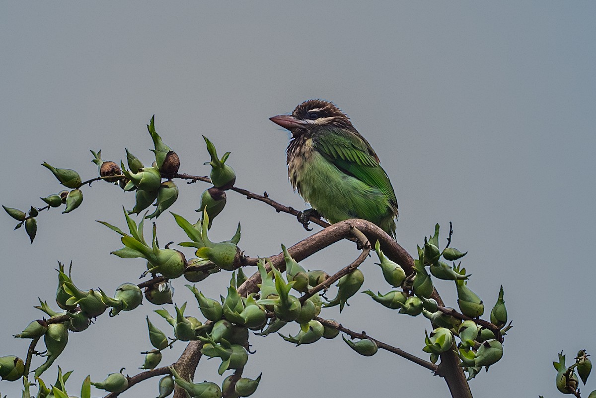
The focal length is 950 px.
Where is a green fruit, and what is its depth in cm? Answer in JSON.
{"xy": [65, 176], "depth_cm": 86.0}
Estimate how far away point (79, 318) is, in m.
0.794
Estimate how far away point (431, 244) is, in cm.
78.6
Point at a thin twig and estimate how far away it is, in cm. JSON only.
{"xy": [379, 344], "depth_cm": 85.0}
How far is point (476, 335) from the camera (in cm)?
79.8
